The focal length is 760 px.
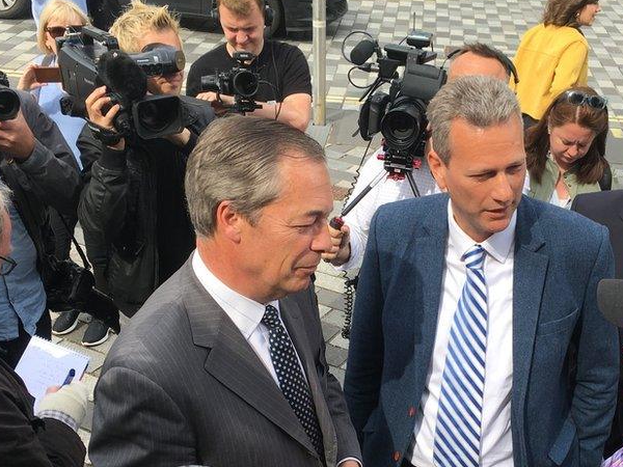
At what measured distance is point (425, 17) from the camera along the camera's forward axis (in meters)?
12.2

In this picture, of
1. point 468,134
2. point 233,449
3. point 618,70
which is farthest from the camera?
point 618,70

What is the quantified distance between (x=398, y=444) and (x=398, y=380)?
212 millimetres

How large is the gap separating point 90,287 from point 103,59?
112 centimetres

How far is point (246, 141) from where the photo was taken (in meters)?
2.06

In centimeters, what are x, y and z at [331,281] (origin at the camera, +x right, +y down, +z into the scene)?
(15, 35, 558)

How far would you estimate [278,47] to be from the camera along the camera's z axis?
496cm

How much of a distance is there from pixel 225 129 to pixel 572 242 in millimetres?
1170

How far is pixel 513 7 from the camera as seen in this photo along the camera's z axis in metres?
12.9

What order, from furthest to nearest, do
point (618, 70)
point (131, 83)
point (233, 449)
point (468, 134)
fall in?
point (618, 70)
point (131, 83)
point (468, 134)
point (233, 449)

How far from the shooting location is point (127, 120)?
3139 millimetres

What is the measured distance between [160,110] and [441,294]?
1.42 meters

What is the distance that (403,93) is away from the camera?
3391 mm

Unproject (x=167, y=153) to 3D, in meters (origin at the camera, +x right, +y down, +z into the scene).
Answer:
(-0.63, -0.36, 3.46)

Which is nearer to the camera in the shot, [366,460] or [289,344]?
[289,344]

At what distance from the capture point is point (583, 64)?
5.66 meters

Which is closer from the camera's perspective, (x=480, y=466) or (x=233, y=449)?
(x=233, y=449)

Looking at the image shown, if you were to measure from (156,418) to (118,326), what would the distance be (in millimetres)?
2109

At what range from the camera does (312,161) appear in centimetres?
210

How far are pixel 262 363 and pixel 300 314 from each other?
1.33 ft

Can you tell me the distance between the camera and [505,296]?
8.00 feet

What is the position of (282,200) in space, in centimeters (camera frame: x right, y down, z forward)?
(-7, -9, 203)

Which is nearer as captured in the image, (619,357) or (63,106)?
(619,357)
